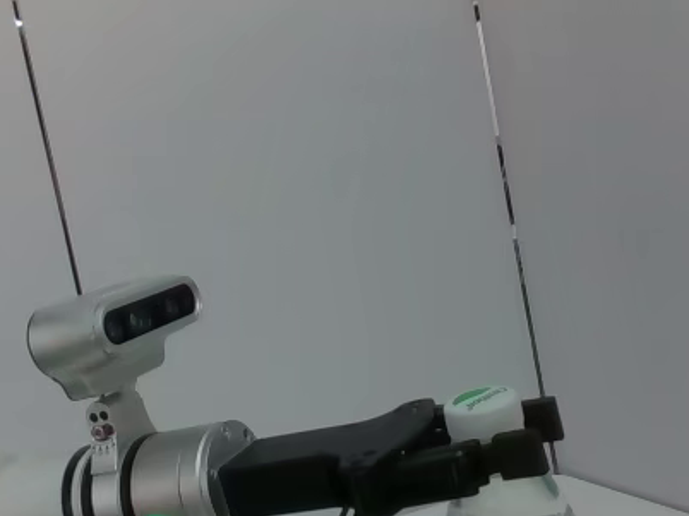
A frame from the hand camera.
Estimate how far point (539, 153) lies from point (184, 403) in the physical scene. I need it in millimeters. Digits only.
377
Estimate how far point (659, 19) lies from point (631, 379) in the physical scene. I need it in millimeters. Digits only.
286
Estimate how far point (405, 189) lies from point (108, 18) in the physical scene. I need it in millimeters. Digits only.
294
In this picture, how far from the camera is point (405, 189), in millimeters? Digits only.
948
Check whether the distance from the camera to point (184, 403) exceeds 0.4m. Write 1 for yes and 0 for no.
1
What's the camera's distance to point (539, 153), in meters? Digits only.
0.918
